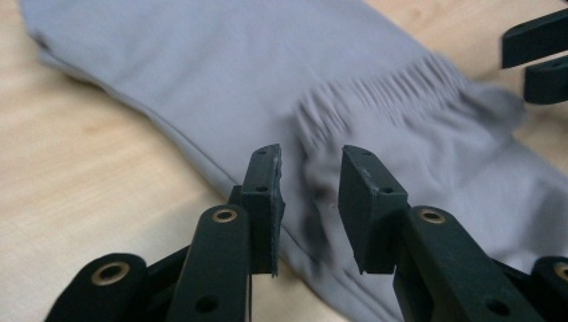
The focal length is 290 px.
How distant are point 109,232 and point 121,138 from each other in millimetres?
55

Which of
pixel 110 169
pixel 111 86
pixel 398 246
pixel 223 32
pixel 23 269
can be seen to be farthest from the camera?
pixel 223 32

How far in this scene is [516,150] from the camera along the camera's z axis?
7.93 inches

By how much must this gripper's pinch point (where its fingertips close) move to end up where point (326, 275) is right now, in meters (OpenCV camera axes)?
(0.008, 0.041, 0.009)

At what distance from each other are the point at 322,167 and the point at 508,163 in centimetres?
13.3

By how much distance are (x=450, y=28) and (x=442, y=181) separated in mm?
193

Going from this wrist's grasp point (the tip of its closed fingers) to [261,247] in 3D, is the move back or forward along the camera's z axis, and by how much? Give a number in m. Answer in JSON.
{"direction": "back", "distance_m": 0.034}

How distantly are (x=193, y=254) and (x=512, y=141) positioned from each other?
0.236 meters

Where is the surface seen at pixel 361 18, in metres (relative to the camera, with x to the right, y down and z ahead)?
(0.068, -0.127, 0.257)

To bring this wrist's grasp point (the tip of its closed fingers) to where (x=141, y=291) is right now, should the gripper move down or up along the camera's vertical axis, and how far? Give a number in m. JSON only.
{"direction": "down", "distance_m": 0.019}

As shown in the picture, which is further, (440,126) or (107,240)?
(440,126)

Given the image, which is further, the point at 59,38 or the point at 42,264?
the point at 59,38

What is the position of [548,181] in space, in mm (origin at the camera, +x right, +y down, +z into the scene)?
(167, 13, 182)

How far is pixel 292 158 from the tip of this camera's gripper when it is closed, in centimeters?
5.8

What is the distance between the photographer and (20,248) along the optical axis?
127mm

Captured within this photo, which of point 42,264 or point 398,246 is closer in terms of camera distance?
point 398,246

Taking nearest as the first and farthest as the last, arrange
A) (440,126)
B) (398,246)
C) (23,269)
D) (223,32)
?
(398,246)
(23,269)
(440,126)
(223,32)

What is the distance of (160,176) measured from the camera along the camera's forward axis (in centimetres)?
15.5

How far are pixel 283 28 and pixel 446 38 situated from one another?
0.161 m

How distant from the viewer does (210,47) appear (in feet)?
0.673

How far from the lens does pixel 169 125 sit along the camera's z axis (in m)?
0.167

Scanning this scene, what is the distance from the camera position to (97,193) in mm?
145

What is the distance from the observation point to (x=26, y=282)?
4.74 inches

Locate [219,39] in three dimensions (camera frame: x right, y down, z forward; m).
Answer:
(-0.047, -0.088, 0.211)

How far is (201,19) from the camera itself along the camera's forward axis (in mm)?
217

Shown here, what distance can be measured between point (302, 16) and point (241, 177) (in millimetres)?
160

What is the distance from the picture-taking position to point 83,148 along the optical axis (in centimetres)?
15.6
